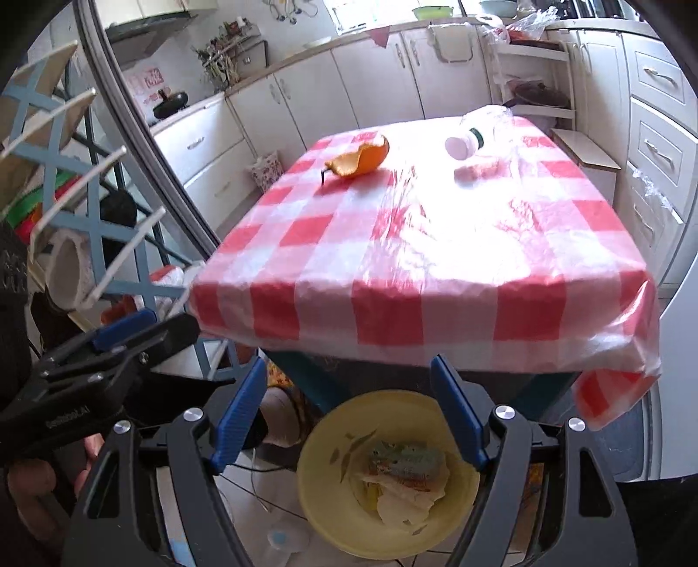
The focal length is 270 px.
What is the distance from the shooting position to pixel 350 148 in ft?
1.542

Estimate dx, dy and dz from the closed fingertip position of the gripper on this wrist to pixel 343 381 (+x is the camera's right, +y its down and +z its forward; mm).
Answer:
(-15, 183, 502)

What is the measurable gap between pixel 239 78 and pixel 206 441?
2.279m

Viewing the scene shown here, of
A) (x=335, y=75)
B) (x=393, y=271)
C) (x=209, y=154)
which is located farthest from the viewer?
(x=209, y=154)

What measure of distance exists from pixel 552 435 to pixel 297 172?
51.2 cm

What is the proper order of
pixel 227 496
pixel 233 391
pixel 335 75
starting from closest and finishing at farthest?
pixel 233 391 < pixel 227 496 < pixel 335 75

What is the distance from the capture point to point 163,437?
63mm

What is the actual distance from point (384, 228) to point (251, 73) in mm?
2058

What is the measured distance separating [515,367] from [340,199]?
276 mm

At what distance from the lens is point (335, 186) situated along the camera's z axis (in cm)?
36.5

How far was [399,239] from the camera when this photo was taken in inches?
9.39

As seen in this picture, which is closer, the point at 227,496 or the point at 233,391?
the point at 233,391

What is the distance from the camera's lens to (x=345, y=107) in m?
1.220

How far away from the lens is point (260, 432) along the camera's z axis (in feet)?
1.394

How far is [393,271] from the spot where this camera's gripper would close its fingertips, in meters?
0.104

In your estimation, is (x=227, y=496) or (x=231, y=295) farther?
(x=227, y=496)

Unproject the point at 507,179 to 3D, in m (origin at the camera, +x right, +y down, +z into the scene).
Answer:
(0.187, -0.132, 0.257)

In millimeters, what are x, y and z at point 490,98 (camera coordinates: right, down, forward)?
(702, -957, 932)

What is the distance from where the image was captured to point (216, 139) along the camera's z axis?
1.276 metres

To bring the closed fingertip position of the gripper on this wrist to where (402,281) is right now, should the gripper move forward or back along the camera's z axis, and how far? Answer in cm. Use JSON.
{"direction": "forward", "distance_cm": 7.1}

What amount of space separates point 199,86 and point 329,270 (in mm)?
2427

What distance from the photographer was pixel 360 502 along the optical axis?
370 mm

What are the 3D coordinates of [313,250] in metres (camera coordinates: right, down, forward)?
(-0.036, -0.042, 0.267)

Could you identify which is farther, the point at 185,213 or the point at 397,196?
the point at 185,213

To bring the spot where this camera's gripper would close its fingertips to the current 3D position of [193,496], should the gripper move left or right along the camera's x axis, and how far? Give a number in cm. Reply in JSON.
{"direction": "left", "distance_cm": 3.9}

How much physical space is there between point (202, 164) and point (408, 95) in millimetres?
1171

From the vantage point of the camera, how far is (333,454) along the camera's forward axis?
1.140 ft
